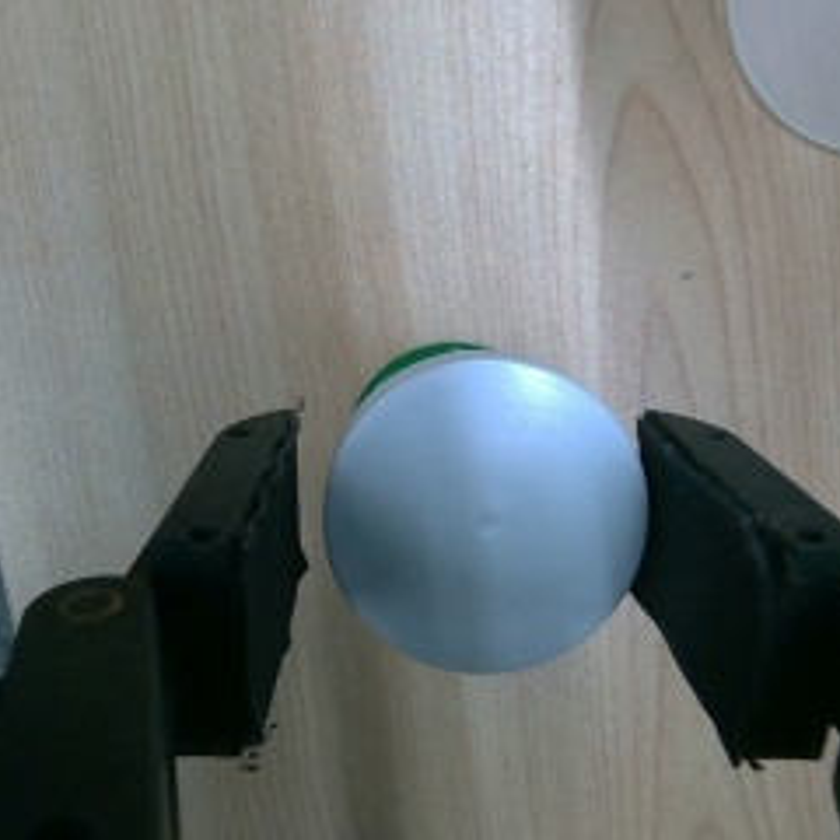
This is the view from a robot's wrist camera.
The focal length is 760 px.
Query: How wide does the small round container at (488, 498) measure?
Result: Maybe 3.7 centimeters.
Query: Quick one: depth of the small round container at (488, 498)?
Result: Estimated at 8.5 centimeters.
